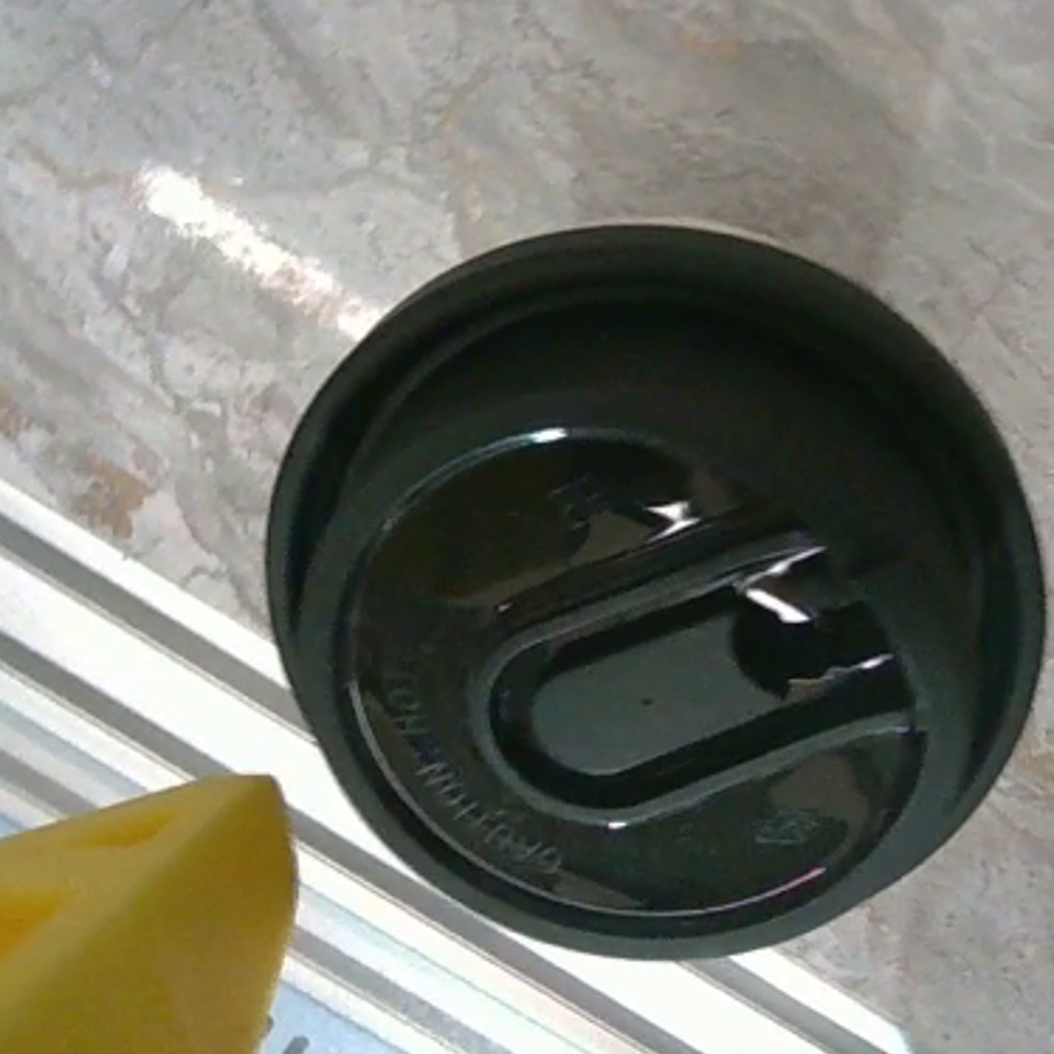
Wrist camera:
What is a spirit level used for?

It is used to check whether a surface is level or upright.

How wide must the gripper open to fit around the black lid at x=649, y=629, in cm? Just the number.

8.0

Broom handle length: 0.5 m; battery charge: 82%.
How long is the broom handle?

0.5 m

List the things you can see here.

Black lid, yellow gripper finger, marbled grey surface, white ridged strips.

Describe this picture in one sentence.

A shiny black plastic lid, like one for a hot drink cup, is seen from above near a marbled grey surface and some white ridged strips, with a yellow gripper finger at the lower left.

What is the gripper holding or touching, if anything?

Nothing that can be seen.

